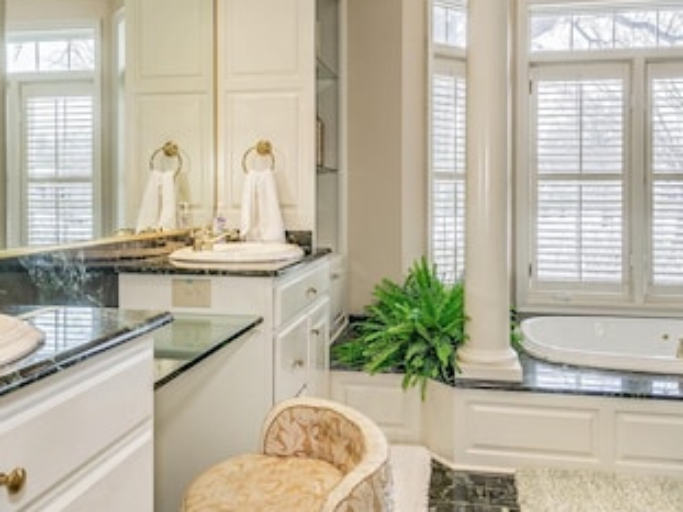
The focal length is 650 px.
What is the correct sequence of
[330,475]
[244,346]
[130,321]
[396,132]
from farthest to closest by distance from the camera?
[396,132], [244,346], [330,475], [130,321]

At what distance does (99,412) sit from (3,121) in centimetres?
98

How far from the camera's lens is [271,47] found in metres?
2.92

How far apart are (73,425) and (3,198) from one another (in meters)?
0.95

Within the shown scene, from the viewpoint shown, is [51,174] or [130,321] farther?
[51,174]

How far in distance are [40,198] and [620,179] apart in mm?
3485

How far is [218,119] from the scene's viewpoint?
2976mm

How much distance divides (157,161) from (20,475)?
6.44ft

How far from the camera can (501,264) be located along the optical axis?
2.96 m

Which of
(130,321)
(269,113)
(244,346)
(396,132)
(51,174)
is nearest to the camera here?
(130,321)

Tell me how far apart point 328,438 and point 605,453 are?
1681mm

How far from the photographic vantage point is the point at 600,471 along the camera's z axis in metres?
2.79

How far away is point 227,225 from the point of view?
2982mm

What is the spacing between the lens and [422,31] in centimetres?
386

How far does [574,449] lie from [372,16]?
261 cm

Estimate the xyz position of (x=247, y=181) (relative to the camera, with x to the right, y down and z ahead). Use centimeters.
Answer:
(-43, -35, 293)

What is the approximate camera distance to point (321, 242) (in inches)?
147

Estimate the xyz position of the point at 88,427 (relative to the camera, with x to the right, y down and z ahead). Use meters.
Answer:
(-0.43, 0.29, 1.12)

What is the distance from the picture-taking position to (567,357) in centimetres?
312

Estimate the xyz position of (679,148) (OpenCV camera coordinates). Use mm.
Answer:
(2117, -685, 4044)

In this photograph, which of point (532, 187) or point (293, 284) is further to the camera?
point (532, 187)

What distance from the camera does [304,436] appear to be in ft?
5.44
